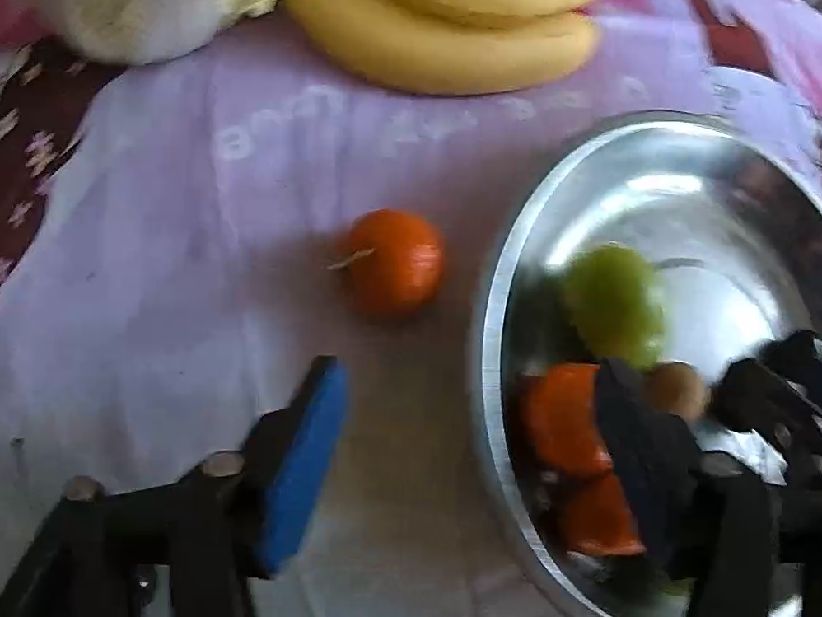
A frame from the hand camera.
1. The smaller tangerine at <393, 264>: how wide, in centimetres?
3.2cm.
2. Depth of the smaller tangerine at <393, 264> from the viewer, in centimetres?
15.8cm.
